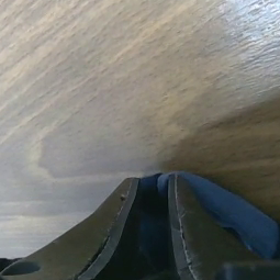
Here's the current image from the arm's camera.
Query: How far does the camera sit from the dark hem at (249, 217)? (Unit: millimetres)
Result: 139mm
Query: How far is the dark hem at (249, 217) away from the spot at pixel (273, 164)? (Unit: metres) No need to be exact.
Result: 0.02m
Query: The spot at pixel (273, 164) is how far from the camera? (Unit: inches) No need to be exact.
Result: 5in
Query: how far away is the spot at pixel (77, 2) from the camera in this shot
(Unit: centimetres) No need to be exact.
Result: 15cm
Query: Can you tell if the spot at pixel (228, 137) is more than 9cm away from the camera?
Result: yes
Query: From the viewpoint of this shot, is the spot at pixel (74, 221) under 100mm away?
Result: no
